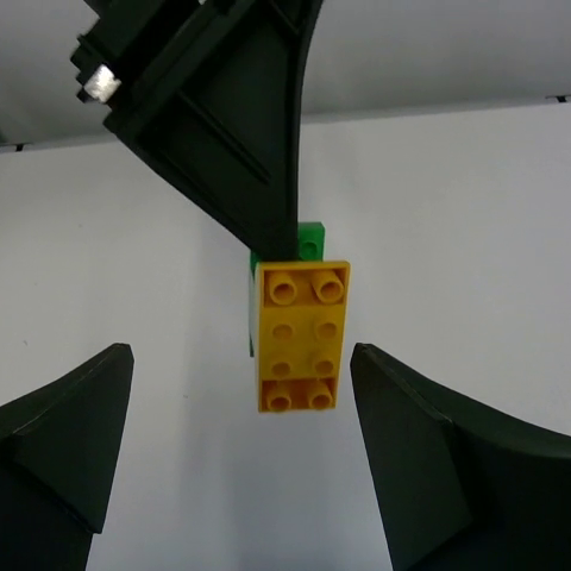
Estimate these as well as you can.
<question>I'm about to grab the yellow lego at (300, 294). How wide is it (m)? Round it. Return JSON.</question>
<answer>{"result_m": 0.03}</answer>
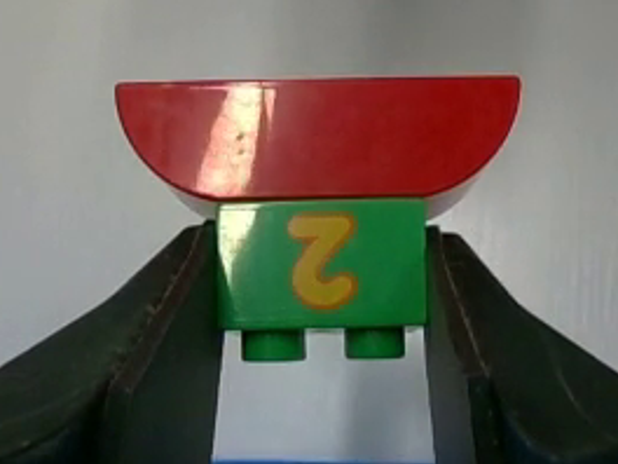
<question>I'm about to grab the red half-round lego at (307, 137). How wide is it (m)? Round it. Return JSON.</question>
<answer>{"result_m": 0.02}</answer>
